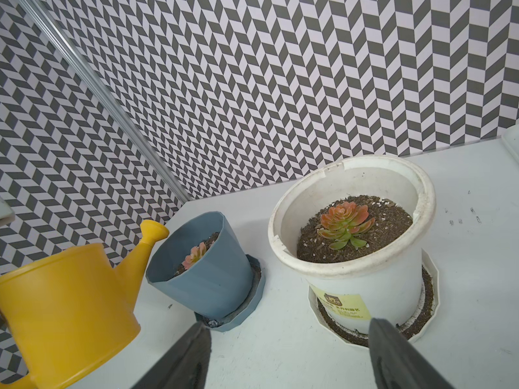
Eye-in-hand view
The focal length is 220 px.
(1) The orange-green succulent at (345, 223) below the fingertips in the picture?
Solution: no
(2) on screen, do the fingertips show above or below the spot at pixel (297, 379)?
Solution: above
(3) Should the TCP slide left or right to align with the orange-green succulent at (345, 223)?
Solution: right
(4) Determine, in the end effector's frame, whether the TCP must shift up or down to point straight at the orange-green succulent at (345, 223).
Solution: down
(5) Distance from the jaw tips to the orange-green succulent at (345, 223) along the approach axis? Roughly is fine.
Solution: 14 centimeters
